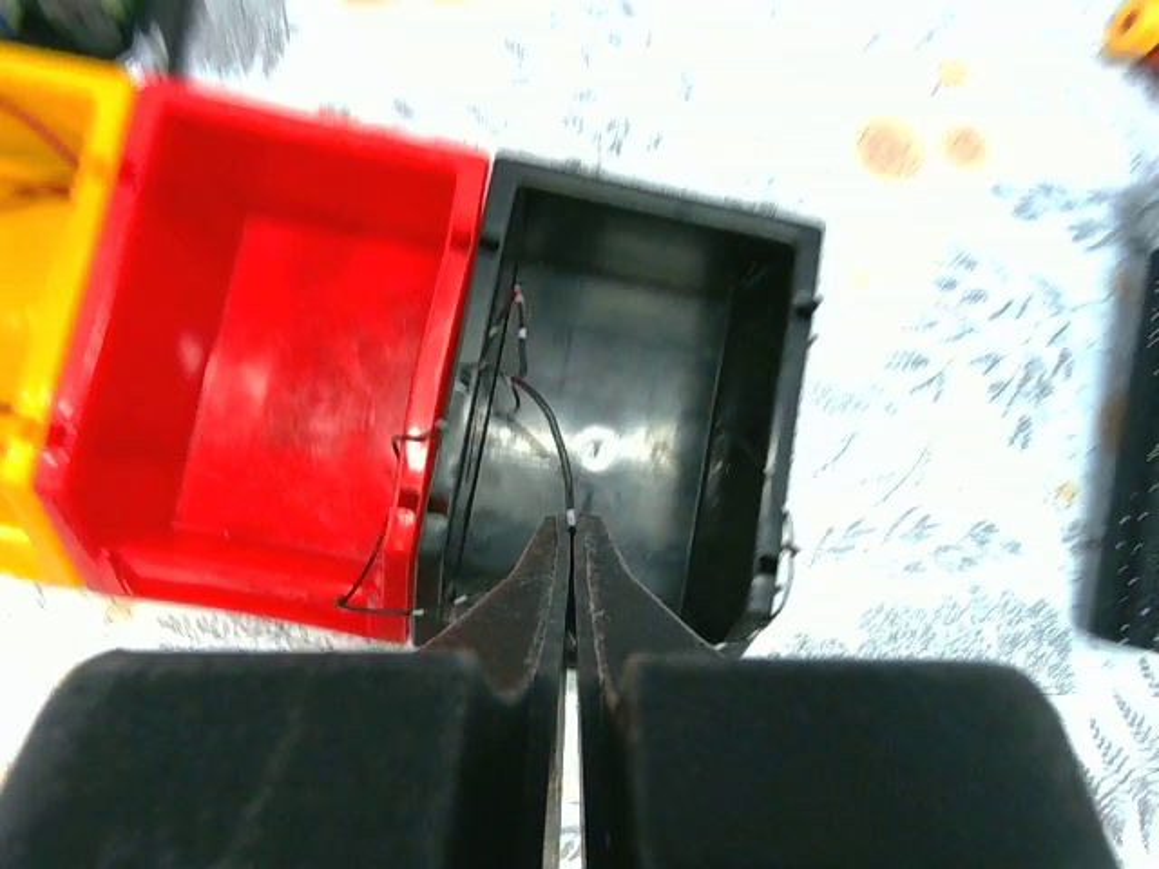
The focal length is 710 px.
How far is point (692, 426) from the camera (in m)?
0.319
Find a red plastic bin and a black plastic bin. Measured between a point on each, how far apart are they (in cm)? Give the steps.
Red plastic bin: pixel (272, 312), depth ≈ 30.8 cm
Black plastic bin: pixel (670, 306), depth ≈ 32.2 cm
Offset across the image ≈ 17.5 cm
Depth offset = 32.2 − 30.8 = 1.4 cm
Straight-line distance = √(offset across the image² + depth offset²) = √(17.5² + 1.4²) = 17.6 cm
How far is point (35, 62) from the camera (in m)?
0.233
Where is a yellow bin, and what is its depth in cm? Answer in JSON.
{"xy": [66, 107], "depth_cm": 24.1}
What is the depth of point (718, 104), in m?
0.338
